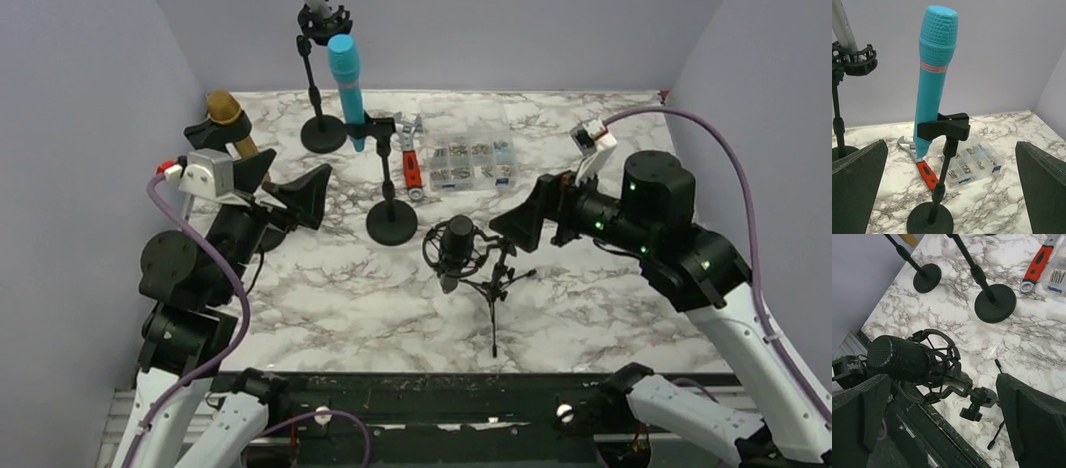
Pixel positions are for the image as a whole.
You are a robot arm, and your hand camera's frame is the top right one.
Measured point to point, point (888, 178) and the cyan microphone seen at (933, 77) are 41.2 cm apart.
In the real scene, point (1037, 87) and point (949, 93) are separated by 44.4 cm, point to point.
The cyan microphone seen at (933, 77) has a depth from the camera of 29.0 cm.
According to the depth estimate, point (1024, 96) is 101.1 cm from the camera.
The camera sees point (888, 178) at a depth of 61.0 cm.
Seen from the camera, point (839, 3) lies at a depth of 43.5 cm.
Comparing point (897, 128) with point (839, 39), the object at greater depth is point (897, 128).
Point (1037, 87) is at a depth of 101.1 cm.
